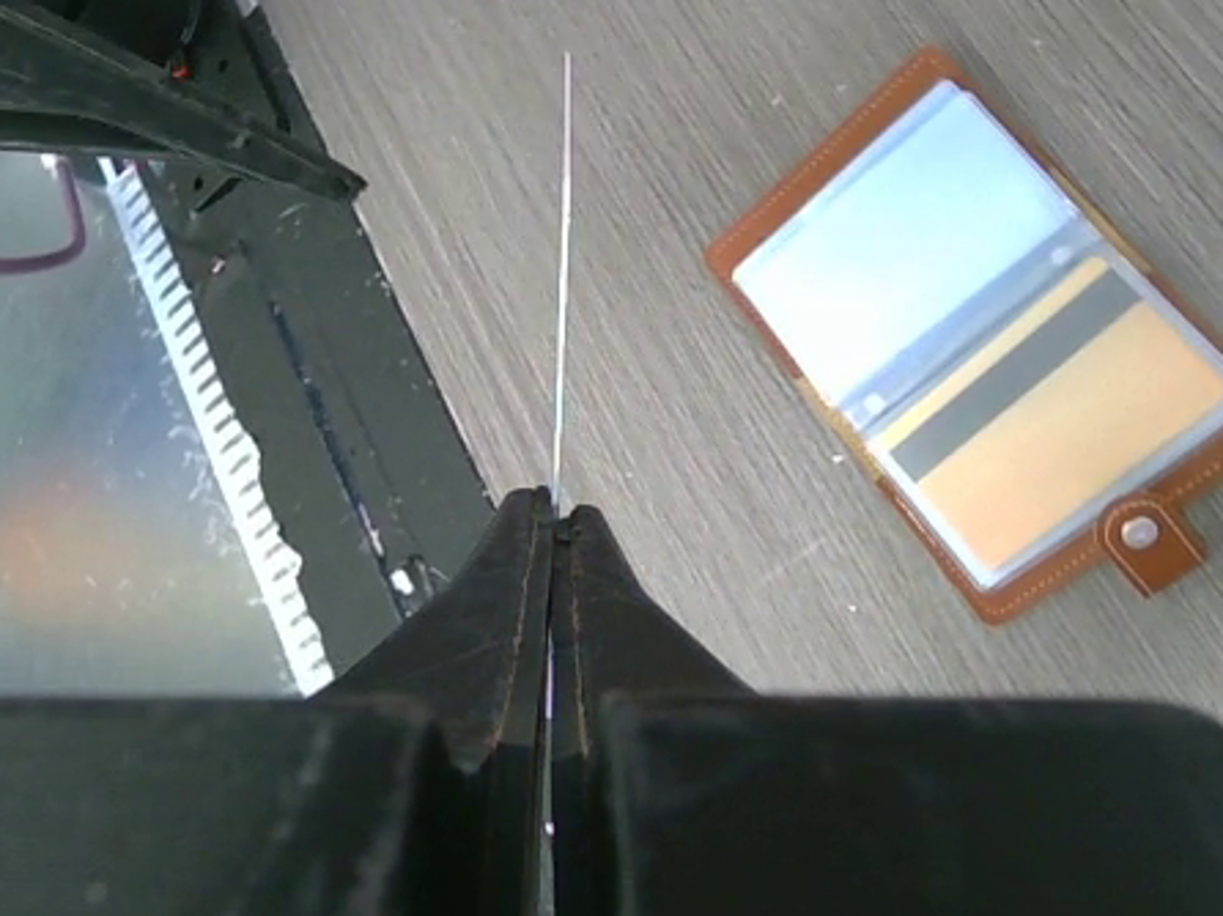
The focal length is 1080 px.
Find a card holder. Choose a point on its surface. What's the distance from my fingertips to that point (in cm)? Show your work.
Where the fingertips would meet: pixel (551, 518), depth: about 14.9 cm
Card holder: pixel (1040, 404), depth: about 32.0 cm
Ahead = object depth - fingertip depth = 32.0 - 14.9 = 17.1 cm
Right of the fingertips: about 14.3 cm
Down from the fingertips: about -1.3 cm
Straight-line distance = sqrt(ahead^2 + right^2 + down^2) = sqrt(17.1^2 + 14.3^2 + (-1.3)^2) = 22.3 cm
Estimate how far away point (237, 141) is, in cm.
15.2
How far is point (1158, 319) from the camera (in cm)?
30.6
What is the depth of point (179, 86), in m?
0.15
